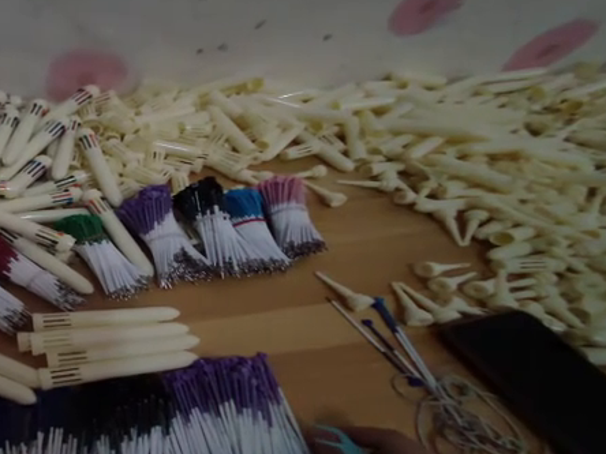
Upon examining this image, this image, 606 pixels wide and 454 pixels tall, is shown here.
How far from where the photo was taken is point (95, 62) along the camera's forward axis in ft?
1.454

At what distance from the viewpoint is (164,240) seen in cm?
36.7

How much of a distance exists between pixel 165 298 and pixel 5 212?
172mm

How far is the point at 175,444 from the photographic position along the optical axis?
0.274m

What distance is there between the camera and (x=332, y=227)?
0.517 meters

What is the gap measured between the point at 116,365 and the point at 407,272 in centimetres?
29.6

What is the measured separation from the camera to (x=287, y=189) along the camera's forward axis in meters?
0.468

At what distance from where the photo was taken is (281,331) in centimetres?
38.5

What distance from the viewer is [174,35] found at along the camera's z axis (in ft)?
1.576

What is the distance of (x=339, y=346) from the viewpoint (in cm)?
39.4

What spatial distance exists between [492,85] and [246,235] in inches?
20.86

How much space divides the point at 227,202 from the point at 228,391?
21.8 centimetres

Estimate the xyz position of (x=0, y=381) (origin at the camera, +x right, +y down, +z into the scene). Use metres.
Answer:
(-0.186, 0.143, 0.240)

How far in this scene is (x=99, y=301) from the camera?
0.333 metres

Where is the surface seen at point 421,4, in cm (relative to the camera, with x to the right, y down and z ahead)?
(10.6, -31.8, 62.8)

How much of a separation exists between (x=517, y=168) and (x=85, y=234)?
440 millimetres

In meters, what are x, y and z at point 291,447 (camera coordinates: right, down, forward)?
(-0.002, 0.191, 0.309)

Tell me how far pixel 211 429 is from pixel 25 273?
0.200m
